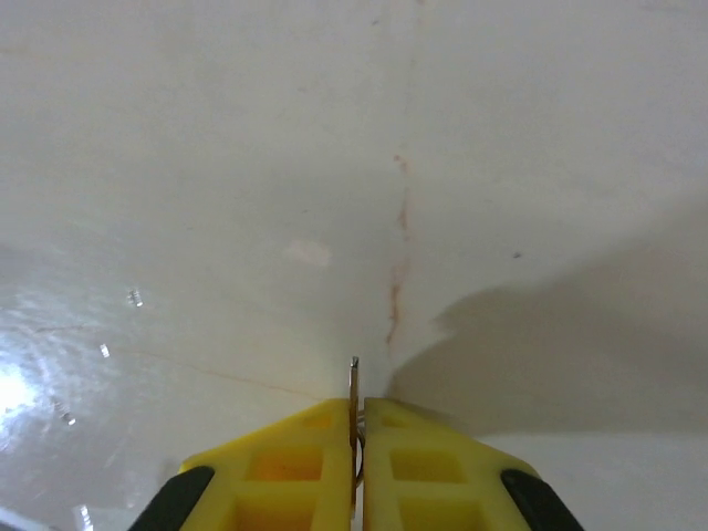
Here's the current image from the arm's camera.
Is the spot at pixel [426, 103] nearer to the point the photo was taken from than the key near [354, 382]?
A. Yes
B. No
A
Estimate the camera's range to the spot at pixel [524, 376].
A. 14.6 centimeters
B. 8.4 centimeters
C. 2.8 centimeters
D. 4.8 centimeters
B
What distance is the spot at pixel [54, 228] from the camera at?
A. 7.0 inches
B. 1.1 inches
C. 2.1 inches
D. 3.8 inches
D
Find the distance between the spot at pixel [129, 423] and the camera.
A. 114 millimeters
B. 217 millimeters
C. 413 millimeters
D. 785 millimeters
A
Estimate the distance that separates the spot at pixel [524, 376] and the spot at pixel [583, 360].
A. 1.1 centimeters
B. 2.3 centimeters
A
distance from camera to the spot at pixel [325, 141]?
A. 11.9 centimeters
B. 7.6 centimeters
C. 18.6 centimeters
B
